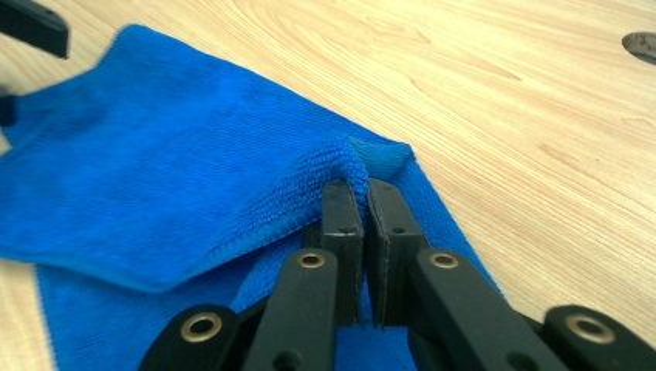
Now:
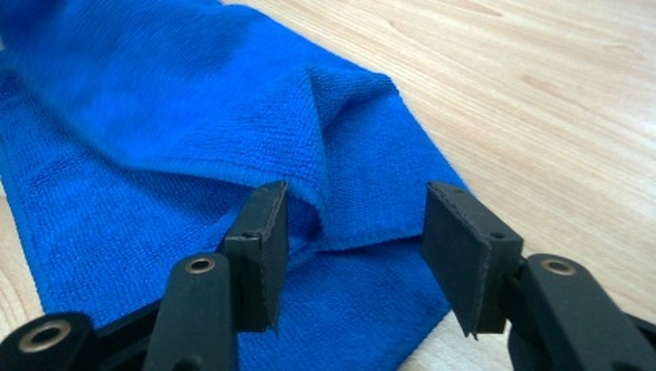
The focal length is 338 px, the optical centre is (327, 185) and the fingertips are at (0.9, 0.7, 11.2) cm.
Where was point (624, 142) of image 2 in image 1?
[643, 223]
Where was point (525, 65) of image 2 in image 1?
[543, 133]
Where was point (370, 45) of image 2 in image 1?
[391, 103]
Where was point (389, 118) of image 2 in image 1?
[407, 186]
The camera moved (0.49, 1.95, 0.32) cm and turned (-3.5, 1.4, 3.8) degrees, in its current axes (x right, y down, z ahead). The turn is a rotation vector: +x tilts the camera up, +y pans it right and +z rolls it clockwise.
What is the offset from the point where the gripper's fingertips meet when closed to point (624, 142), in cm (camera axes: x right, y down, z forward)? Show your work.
In image 1: (643, 223)
Lens distortion: small
With the camera's turn undone = (643, 223) rotated by (3.5, -1.4, -3.8) degrees = (628, 181)
Parallax in y = 181 − 142 = 39 px
Pixels from centre = 181 − 185 = -4 px
Depth = (focal length × move down − pixels from centre × move ahead) ÷ parallax = (338 × 1.95 − (-4) × 0.32) ÷ 39 = (659.1 − (-1.28)) ÷ 39 = 660.38 ÷ 39 = 16.9 cm
Right of the camera ≈ 15.0 cm
Down from the camera ≈ -2.1 cm
Offset = (right, down, depth) − fingertips = (15.0, -2.1, 16.9) − (0.9, 0.7, 11.2) = (14.1, -2.8, 5.7) cm
Between the fingers? no
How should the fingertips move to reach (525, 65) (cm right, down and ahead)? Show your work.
In image 1: (543, 133)
Lens distortion: small
With the camera's turn undone = (543, 133) rotated by (3.5, -1.4, -3.8) degrees = (530, 99)
Parallax in y = 99 − 65 = 34 px
Pixels from centre = 99 − 185 = -86 px
Depth = (focal length × move down − pixels from centre × move ahead) ÷ parallax = (338 × 1.95 − (-86) × 0.32) ÷ 34 = (659.1 − (-27.52)) ÷ 34 = 686.62 ÷ 34 = 20.2 cm
Right of the camera ≈ 12.0 cm
Down from the camera ≈ -7.2 cm
Offset = (right, down, depth) − fingertips = (12.0, -7.2, 20.2) − (0.9, 0.7, 11.2) = (11.1, -7.9, 9.0) cm
Between the fingers? no
